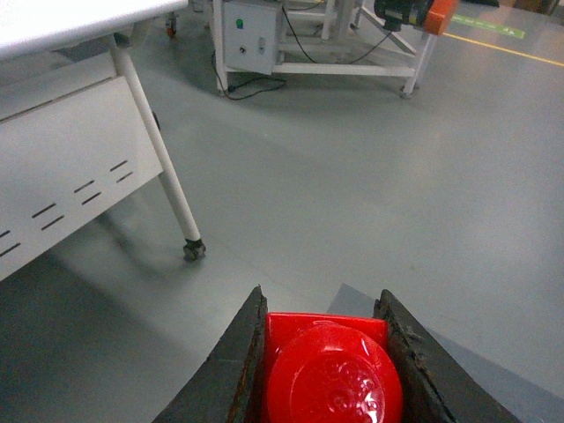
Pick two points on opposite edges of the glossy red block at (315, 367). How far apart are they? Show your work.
True size: about 2.9 cm
Edge pixels: (264, 367), (395, 367)
Size in pixels = 395 - 264 = 131 px
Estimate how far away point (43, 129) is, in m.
0.673
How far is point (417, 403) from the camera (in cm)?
7.4
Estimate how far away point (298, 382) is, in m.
0.068
